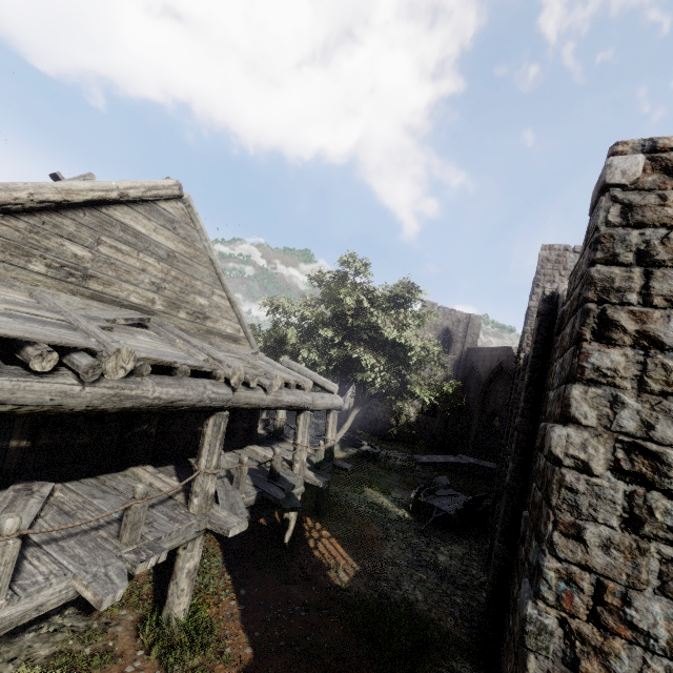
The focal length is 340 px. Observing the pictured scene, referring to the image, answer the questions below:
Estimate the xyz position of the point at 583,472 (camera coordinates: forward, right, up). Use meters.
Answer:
(2.53, 1.85, -1.02)

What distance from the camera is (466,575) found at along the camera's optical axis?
32.4ft

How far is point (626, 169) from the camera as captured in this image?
111 inches

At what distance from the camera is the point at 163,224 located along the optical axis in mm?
7305

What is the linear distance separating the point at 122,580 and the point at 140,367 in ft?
8.54

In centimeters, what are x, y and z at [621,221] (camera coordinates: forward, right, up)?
(278, 235, 95)

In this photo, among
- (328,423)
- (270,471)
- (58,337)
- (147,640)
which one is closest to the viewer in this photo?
(58,337)

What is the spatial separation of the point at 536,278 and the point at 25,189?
18.8 m

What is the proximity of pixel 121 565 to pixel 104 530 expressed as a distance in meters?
0.84

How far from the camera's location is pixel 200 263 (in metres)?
8.38

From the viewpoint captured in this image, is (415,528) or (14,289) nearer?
(14,289)

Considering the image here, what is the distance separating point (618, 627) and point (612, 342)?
1.96 m

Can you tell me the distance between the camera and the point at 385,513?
13.3 metres

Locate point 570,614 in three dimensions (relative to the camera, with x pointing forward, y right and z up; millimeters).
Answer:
(2387, 1660, -1973)

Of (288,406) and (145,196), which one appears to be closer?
(145,196)

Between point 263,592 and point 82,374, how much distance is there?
6.40 m

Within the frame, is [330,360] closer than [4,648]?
No

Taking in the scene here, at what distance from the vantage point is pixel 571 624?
238 centimetres

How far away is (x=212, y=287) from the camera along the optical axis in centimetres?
890

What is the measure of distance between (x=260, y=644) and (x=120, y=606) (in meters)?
2.70

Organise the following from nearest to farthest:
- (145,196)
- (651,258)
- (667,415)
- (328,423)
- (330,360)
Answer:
(667,415) < (651,258) < (145,196) < (328,423) < (330,360)

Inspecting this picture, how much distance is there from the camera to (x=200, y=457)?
6098 millimetres

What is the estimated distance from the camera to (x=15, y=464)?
5.21 metres
